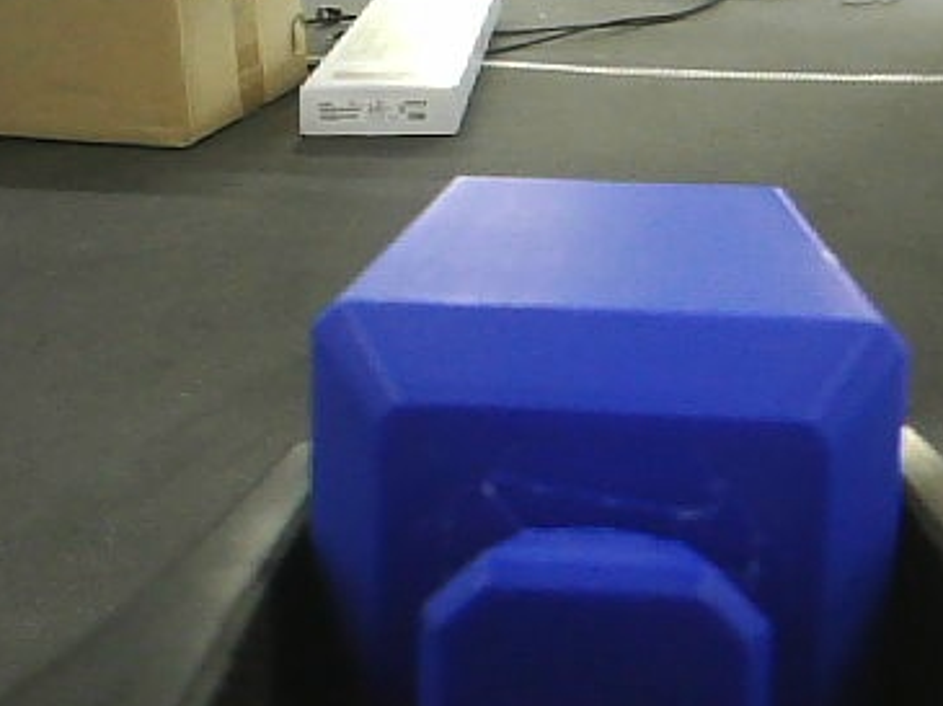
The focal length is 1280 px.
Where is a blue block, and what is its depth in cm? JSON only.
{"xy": [608, 381], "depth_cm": 9.0}
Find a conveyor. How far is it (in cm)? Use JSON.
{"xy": [78, 303], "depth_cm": 79.2}
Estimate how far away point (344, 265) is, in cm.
85.1
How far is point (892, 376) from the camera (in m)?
0.097
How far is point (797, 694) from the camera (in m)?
0.095
